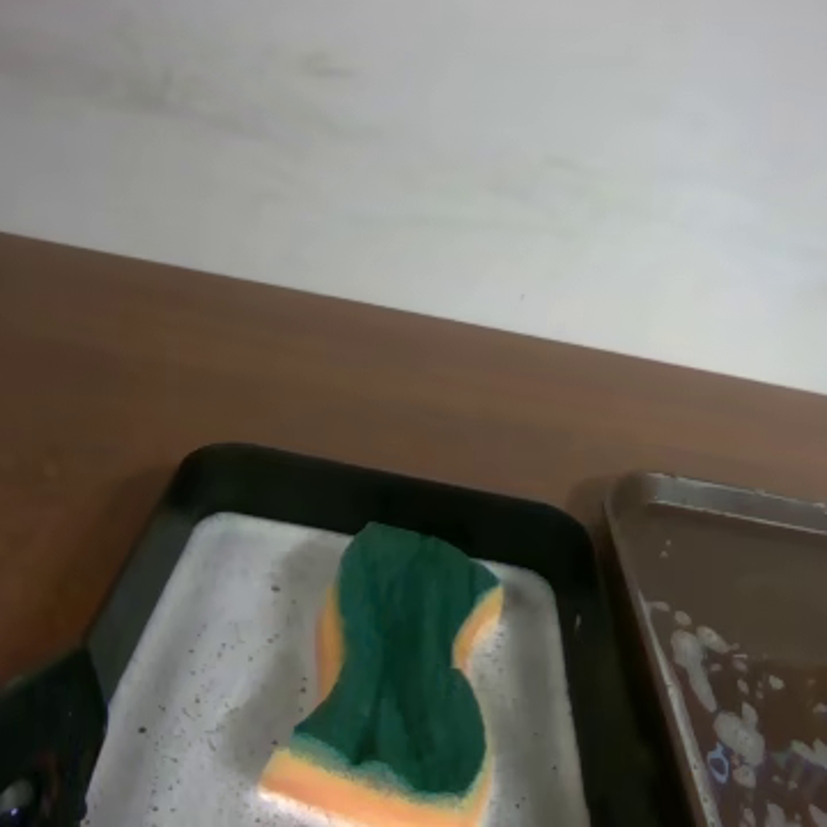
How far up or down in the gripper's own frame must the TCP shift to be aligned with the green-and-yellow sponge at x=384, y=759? You'd move 12.8cm down.
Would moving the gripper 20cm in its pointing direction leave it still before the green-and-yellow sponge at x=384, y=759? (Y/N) N
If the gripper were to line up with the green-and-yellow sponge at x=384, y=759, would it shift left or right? Left, that's it.
